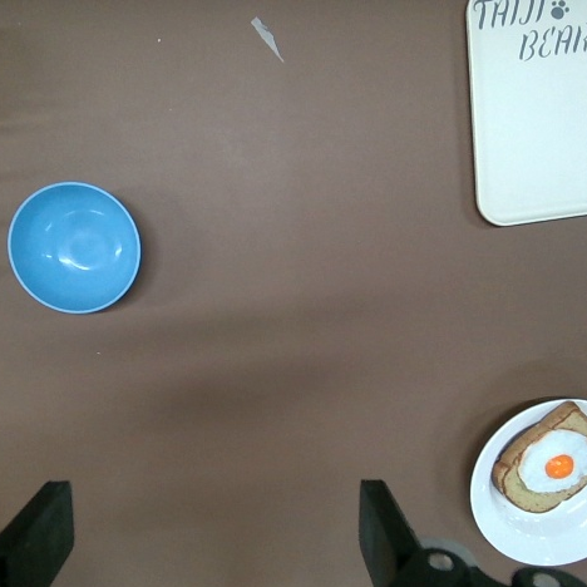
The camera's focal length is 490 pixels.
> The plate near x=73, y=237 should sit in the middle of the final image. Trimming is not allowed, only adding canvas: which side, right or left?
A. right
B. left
B
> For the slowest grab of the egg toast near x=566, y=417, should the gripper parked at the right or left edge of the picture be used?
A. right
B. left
B
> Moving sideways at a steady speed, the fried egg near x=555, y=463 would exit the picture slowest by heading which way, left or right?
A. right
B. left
B
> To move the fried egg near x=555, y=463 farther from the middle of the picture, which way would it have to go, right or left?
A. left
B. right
B
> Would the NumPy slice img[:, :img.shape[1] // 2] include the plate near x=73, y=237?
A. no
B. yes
B
